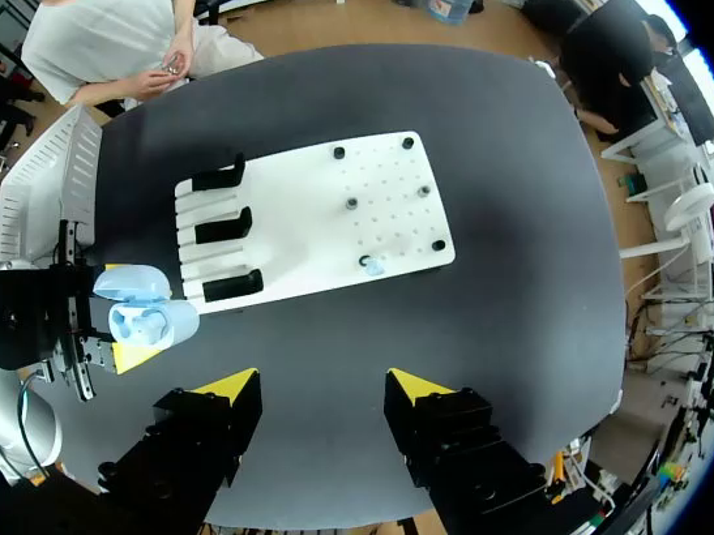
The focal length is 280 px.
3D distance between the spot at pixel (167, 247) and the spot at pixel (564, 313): 0.522 metres
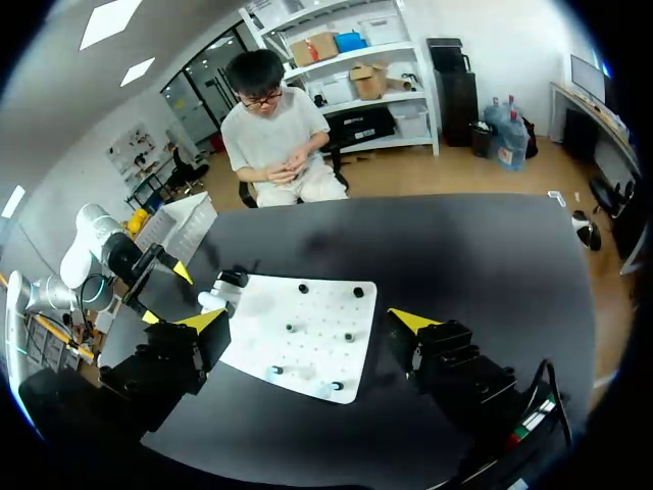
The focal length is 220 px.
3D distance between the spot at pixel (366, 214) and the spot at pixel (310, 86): 1.979 metres
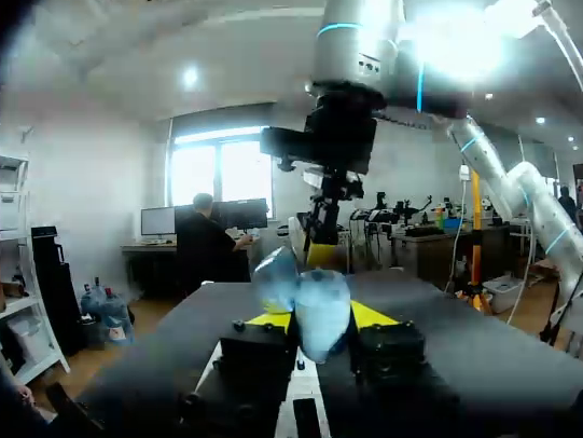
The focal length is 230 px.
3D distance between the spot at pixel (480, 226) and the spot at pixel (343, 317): 1.037 metres
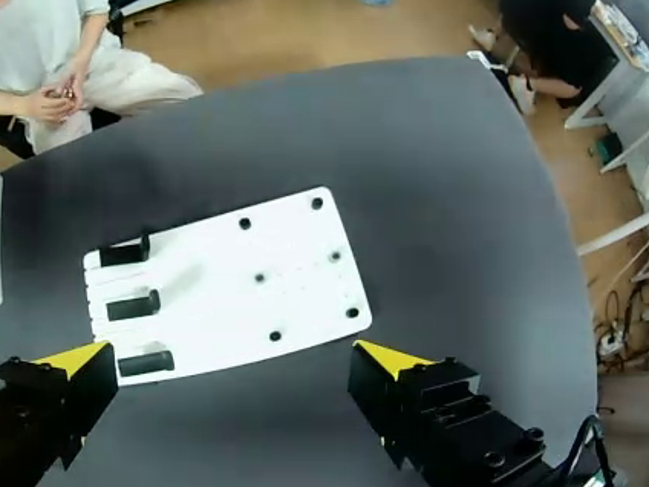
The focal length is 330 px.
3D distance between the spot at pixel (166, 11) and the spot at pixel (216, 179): 1.815 metres
